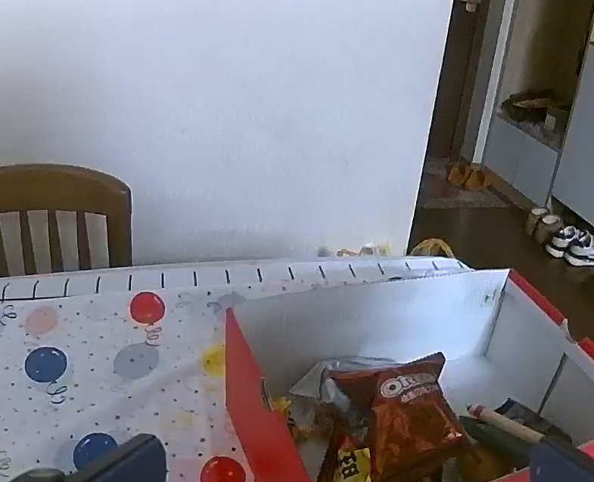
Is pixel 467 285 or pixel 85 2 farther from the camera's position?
pixel 85 2

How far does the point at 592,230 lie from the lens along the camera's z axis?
233.8 cm

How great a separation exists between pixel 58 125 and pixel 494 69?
2.354m

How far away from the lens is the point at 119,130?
1.158m

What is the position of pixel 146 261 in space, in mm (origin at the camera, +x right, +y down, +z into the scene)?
(-360, 44, 1319)

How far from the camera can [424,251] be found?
56.87 inches

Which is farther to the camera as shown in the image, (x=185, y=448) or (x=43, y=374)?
(x=43, y=374)

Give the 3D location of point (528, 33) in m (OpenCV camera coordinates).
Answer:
(1.196, -1.144, 2.694)

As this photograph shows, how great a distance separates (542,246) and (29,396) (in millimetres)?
2370

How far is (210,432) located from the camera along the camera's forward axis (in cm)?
43.4

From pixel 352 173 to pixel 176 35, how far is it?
53.5 centimetres

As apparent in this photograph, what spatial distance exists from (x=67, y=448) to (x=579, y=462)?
15.97 inches

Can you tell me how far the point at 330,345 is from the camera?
1.525 feet

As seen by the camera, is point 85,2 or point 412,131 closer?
point 85,2

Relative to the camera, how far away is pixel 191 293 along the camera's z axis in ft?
1.979

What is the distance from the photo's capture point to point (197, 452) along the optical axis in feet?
1.354

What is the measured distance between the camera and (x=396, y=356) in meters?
0.498
